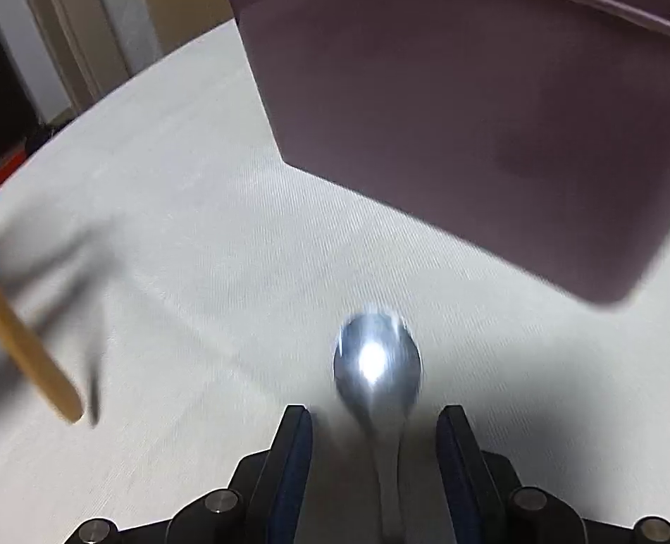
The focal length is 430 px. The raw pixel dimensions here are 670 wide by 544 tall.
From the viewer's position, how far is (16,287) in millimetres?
202

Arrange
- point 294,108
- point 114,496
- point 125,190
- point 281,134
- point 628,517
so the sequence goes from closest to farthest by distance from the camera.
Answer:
point 628,517, point 114,496, point 294,108, point 281,134, point 125,190

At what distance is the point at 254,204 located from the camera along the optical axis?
0.20m

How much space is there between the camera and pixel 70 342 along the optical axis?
0.557 ft

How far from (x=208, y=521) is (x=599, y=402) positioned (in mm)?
121

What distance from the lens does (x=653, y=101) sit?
7.7 centimetres

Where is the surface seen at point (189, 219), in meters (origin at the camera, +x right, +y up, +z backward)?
(-0.071, 0.026, -0.203)

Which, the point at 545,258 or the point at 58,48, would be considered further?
the point at 58,48

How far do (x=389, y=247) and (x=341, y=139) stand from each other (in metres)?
0.05

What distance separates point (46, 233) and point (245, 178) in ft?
0.44

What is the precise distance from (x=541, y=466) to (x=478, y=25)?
12.6 centimetres

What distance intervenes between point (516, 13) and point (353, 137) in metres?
0.09

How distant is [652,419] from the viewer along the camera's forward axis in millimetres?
110

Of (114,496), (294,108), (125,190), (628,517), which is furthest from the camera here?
(125,190)

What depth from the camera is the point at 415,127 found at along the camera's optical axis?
142 millimetres

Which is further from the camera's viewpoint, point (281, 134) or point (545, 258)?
point (281, 134)

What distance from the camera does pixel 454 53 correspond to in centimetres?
10.8

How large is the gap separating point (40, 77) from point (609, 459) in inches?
80.41

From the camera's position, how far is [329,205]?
0.19m

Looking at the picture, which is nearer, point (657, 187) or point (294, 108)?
point (657, 187)

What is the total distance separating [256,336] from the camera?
15.5cm

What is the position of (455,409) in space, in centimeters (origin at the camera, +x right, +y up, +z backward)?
(3.1, -3.6, -10.7)

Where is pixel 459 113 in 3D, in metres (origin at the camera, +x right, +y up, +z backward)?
(0.037, 0.050, -0.124)
